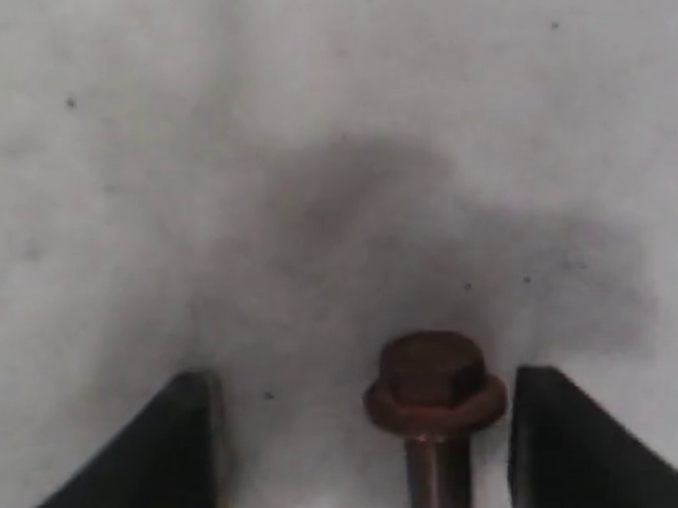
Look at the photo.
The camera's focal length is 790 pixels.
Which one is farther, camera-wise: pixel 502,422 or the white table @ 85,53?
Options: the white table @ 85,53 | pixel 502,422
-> pixel 502,422
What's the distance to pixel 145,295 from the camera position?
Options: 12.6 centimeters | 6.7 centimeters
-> 12.6 centimeters
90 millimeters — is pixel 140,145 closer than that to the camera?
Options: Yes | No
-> No
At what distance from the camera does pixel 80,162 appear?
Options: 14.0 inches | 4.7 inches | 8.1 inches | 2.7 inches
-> 4.7 inches
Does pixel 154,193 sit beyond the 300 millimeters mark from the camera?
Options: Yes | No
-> No
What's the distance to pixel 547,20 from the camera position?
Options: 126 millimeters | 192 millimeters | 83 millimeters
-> 126 millimeters
